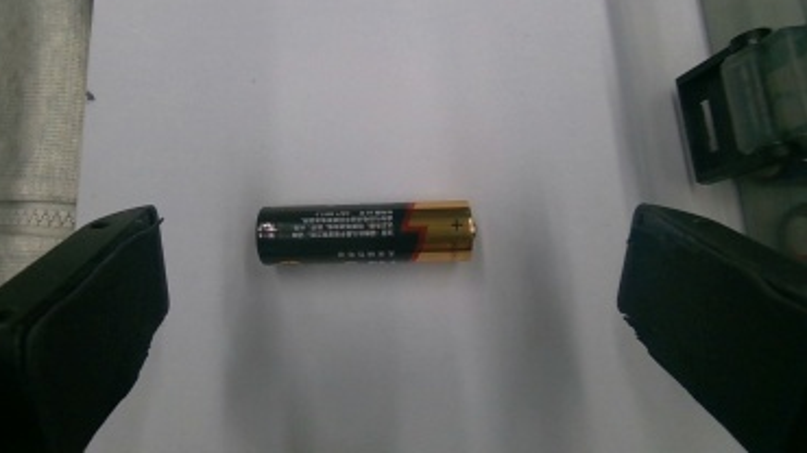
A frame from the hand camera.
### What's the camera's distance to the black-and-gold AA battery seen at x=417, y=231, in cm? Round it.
11 cm

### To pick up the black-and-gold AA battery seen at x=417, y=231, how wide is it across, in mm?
13 mm

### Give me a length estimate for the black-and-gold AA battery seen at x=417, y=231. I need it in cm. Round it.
5 cm

